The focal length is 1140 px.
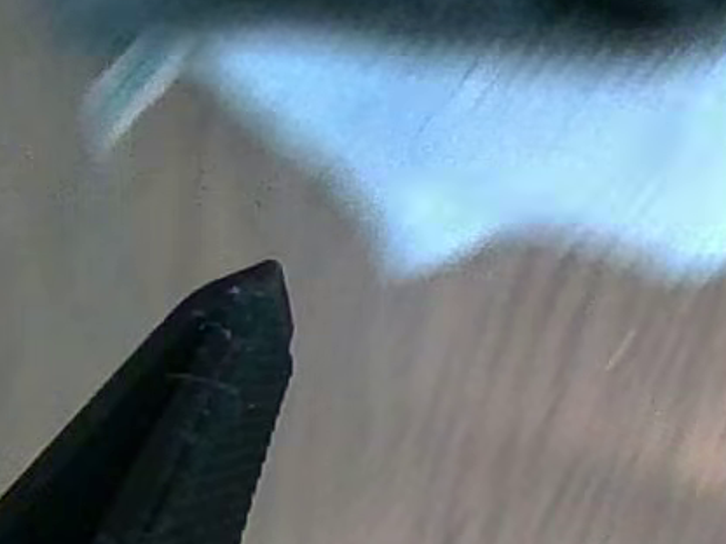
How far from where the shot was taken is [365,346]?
256mm

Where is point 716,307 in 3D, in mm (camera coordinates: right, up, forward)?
(73, -7, 231)

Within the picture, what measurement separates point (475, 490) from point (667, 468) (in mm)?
46

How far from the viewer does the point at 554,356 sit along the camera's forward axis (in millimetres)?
246

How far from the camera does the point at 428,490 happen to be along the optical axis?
0.270m

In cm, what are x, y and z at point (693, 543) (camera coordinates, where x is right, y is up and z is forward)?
(7.7, -6.4, 25.9)

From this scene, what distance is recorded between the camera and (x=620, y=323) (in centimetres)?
23.8

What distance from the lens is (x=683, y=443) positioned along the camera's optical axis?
0.247m

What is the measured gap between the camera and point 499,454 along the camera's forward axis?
26.0 cm

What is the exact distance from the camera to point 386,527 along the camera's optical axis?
0.909 ft

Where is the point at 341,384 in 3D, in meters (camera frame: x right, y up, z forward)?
(-0.004, -0.026, 0.262)

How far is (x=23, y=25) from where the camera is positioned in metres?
0.243

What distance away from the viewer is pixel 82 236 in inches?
10.23

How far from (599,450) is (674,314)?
0.039 metres
